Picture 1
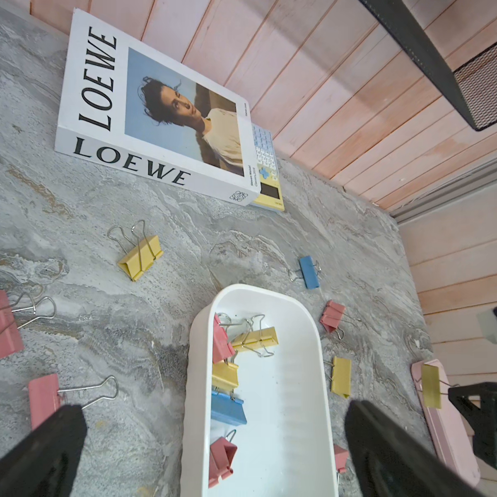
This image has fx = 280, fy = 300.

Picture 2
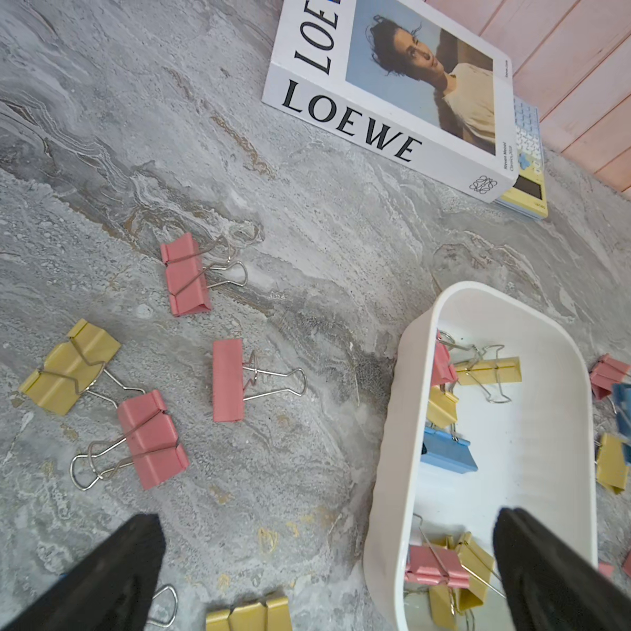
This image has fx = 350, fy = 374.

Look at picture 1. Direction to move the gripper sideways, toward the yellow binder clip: left.
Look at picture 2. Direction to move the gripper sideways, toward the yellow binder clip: right.
